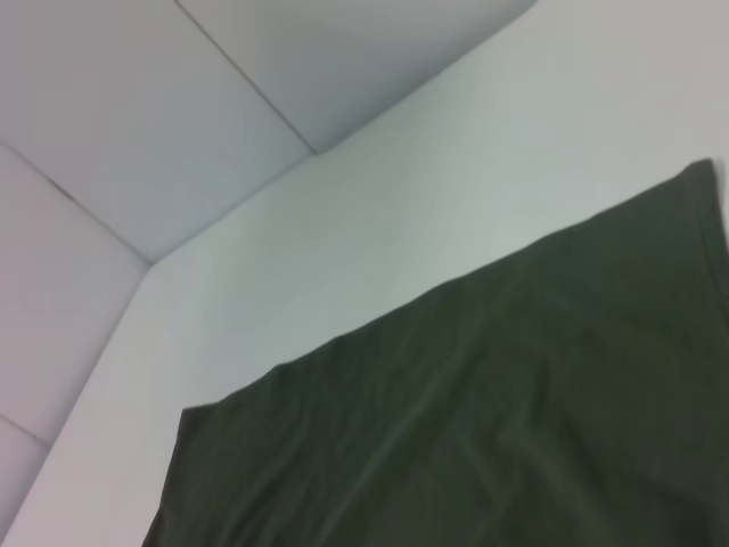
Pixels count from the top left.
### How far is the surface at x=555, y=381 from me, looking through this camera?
roughly 41.8 centimetres

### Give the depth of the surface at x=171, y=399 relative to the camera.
roughly 79.7 centimetres

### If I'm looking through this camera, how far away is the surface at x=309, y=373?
roughly 61.5 centimetres

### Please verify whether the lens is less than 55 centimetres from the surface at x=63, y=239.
no

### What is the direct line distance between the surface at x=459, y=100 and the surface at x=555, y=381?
roughly 45.0 centimetres

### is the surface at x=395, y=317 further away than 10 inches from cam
yes

